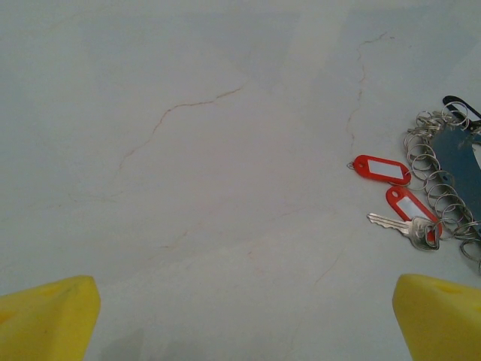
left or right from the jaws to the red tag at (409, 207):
Right.
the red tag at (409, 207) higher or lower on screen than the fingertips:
Higher.
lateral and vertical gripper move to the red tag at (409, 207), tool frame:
Right by 12.8 cm / down by 4.5 cm.
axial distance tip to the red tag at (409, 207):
12.7 cm.
